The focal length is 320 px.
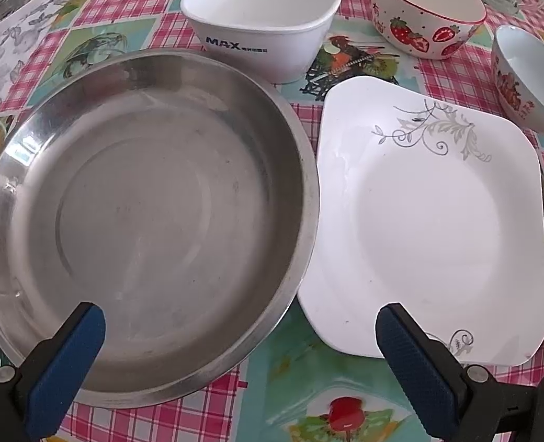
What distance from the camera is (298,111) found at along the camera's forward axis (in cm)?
22.1

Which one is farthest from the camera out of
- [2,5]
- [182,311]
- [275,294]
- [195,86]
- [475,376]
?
[2,5]

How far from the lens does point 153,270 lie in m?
0.179

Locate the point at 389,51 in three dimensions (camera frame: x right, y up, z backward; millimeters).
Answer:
(108, 148, -243)

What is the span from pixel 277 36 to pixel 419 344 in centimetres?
17.3

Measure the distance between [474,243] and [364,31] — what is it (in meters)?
0.206

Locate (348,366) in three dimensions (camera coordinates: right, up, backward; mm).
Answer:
(43, -79, -159)

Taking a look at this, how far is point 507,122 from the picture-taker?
169 millimetres

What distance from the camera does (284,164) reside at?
180mm

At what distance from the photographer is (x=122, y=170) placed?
0.661 ft

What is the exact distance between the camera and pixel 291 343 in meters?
0.164

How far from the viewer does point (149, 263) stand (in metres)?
0.180

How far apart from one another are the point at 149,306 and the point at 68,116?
159 millimetres

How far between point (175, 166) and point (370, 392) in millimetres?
182

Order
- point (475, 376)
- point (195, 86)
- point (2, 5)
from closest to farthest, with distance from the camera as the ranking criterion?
point (475, 376)
point (195, 86)
point (2, 5)

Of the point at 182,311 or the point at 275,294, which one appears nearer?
the point at 275,294

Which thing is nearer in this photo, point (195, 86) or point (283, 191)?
point (283, 191)

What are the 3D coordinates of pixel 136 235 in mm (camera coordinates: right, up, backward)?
(-84, -9, -186)

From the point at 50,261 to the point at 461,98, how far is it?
1.125ft

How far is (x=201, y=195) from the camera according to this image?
0.638ft

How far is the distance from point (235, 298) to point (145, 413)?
8.6 centimetres

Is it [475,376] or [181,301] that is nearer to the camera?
[475,376]

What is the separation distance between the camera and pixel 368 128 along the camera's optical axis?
0.629 ft
